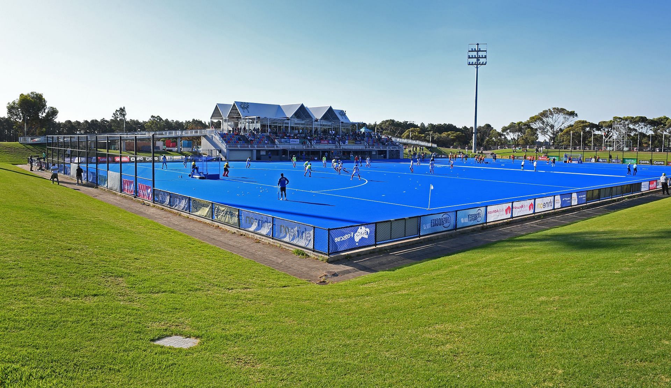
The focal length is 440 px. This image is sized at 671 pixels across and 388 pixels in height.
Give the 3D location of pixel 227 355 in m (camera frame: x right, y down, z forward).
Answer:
(-1.86, 2.78, 7.59)

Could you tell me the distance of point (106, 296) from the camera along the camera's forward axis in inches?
383

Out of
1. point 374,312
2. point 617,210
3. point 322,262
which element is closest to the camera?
point 374,312

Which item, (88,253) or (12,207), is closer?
(88,253)

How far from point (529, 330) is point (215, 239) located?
14.0 meters

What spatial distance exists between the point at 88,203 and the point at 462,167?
59328mm

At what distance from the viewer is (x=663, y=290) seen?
9.75 m

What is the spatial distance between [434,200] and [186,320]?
24812 millimetres

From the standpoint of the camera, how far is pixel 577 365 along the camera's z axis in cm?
702

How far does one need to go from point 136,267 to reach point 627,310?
11869 millimetres

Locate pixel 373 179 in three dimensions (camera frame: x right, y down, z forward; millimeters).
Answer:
(4260, -1634, 49250)

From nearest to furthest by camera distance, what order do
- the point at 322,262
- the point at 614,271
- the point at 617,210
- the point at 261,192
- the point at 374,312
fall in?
the point at 374,312, the point at 614,271, the point at 322,262, the point at 617,210, the point at 261,192

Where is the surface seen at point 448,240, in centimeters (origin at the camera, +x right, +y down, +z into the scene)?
(503, 208, 1977)

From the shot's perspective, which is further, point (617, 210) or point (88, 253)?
point (617, 210)

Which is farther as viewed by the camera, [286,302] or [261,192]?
[261,192]

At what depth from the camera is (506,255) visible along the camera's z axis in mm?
15688

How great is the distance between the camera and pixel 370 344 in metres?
8.16

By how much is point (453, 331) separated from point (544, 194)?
31.7 meters

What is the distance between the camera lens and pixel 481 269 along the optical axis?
13.7 meters

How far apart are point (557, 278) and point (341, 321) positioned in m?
6.14

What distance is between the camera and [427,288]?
466 inches

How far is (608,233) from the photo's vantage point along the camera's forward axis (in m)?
18.9

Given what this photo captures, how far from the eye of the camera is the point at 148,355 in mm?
7336
